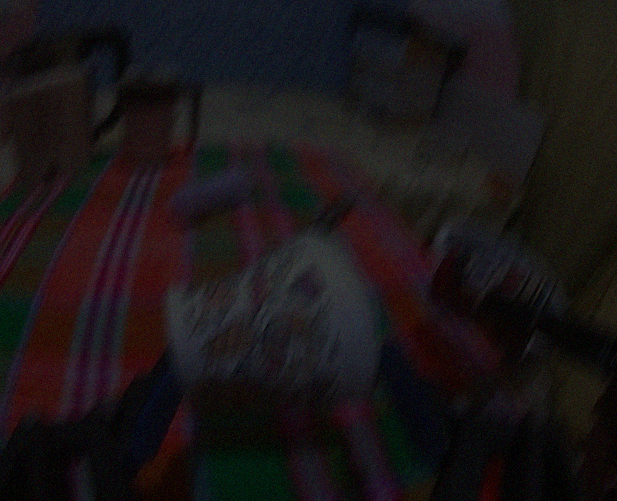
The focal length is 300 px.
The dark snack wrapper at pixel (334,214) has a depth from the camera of 34.3 cm.
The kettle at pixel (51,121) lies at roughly 25.7 cm from the camera.
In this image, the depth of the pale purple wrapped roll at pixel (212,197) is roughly 29.9 cm.
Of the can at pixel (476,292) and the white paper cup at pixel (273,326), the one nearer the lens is the white paper cup.
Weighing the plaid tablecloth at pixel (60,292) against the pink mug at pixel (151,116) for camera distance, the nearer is the plaid tablecloth.
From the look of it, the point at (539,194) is 91.8 cm from the camera.
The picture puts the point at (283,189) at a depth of 38.9 cm.
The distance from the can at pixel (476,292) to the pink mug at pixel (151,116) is 41.0 cm.
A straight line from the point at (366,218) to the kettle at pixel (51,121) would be 44.4 cm long.
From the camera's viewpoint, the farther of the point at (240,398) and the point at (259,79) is the point at (259,79).
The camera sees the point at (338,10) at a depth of 120.4 cm.
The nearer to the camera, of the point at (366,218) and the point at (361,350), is the point at (361,350).
